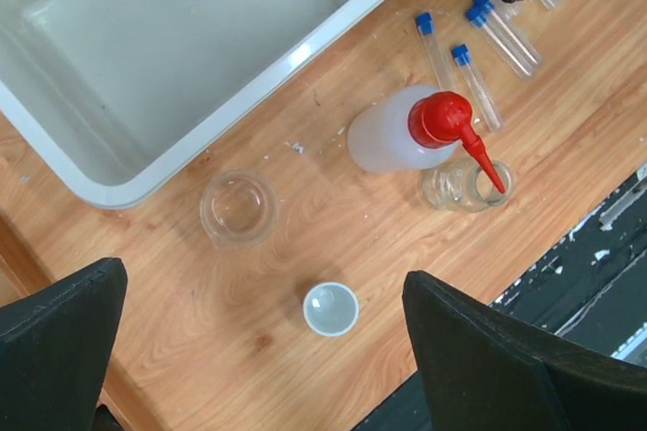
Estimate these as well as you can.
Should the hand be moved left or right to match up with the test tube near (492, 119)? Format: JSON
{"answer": "right"}

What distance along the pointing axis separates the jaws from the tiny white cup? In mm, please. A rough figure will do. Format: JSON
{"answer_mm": 121}

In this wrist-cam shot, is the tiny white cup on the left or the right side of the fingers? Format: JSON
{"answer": "right"}

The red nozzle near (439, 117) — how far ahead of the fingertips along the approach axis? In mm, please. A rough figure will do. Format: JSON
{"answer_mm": 148}

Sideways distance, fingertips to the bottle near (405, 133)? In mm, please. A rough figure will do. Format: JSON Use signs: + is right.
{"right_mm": 91}

